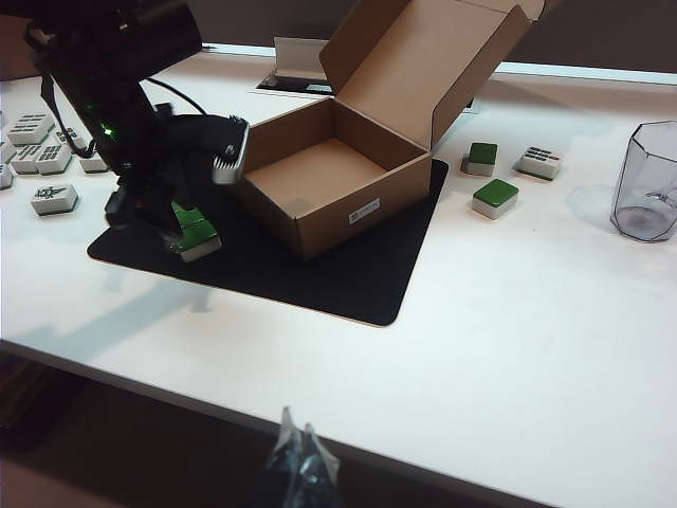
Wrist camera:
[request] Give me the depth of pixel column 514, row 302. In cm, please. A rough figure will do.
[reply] 46
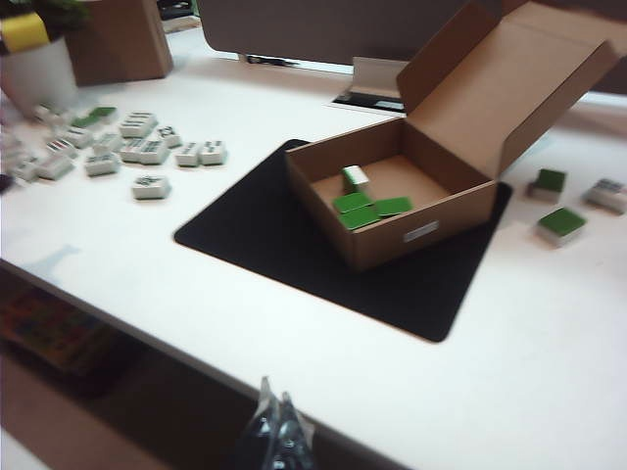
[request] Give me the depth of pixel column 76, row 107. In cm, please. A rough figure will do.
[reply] 95
